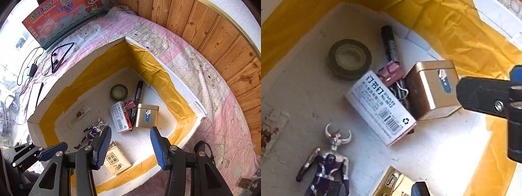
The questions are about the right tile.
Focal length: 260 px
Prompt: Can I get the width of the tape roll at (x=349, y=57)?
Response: Maybe 4.8 cm.

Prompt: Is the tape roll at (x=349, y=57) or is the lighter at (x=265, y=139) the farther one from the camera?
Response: The tape roll, I'd say.

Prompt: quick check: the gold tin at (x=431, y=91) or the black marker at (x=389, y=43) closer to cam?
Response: The closer one is the gold tin.

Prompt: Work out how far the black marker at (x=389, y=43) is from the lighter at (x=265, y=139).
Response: Around 17.2 cm.

